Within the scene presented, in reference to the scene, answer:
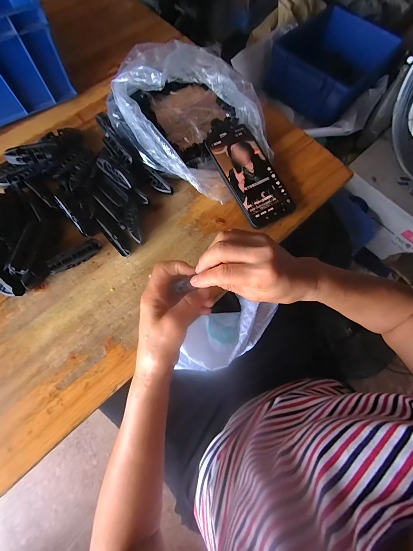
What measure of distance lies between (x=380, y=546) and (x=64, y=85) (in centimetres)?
65.6

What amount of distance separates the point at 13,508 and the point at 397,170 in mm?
1691

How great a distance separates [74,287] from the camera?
0.34 metres

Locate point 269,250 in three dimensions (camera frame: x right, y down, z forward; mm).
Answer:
(58, -23, 228)

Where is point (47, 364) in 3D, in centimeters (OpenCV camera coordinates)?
(-19.7, 11.0, 30.7)

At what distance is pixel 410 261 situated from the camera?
77.2cm

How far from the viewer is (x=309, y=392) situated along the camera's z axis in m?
0.37

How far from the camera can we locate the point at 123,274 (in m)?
0.35

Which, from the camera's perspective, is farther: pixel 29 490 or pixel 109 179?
pixel 29 490

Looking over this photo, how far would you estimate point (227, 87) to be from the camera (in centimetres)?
42.5

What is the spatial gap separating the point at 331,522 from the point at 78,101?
64.6cm

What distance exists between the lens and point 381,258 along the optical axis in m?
0.84

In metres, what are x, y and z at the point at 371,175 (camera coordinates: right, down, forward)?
(0.484, -0.291, 0.728)

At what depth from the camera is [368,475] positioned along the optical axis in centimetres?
19.5

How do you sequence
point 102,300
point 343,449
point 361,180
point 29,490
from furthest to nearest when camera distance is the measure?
point 29,490
point 361,180
point 102,300
point 343,449

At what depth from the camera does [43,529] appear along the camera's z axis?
869 mm

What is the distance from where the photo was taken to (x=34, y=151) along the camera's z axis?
360 mm

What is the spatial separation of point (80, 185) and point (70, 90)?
0.680 ft

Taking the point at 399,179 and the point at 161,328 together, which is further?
the point at 399,179

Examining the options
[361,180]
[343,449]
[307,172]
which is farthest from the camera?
[361,180]

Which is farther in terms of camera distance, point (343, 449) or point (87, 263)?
point (87, 263)

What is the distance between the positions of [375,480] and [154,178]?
16.27 inches

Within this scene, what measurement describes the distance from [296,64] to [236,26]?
0.45 metres
